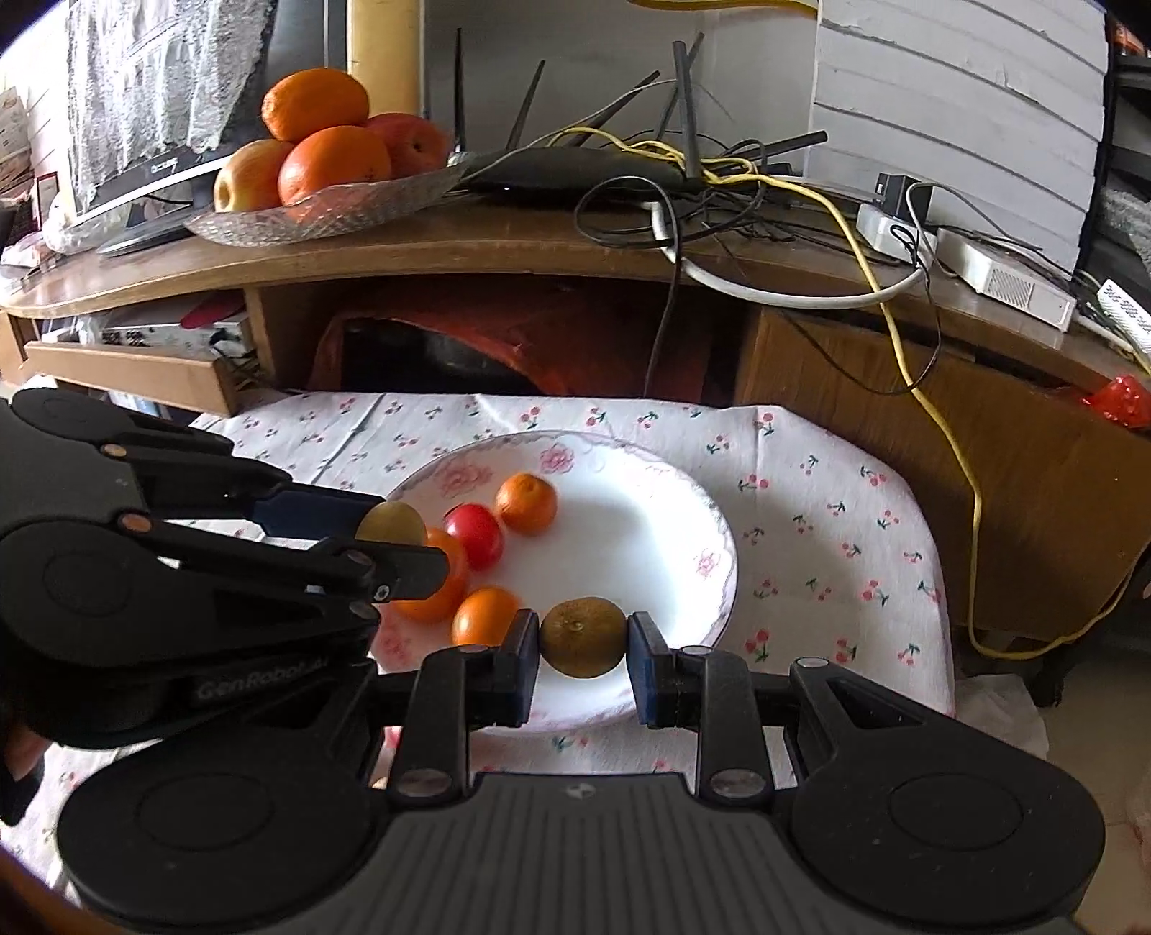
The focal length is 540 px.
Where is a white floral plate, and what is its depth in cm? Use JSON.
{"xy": [647, 532], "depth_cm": 27.8}
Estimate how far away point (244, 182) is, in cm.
28.7
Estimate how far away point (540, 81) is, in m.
0.512
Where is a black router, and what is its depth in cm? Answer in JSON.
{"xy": [575, 172], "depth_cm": 38.0}
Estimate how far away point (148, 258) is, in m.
0.422
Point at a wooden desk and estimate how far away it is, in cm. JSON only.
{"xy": [503, 244], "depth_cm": 29.9}
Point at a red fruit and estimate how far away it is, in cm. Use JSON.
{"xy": [474, 534], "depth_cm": 25.1}
